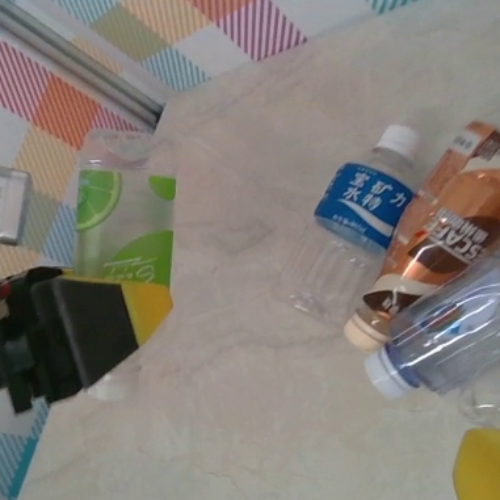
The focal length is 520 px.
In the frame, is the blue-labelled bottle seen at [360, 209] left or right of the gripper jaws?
Right.
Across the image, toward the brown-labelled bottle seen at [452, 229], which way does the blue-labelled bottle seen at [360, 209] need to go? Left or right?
Right.
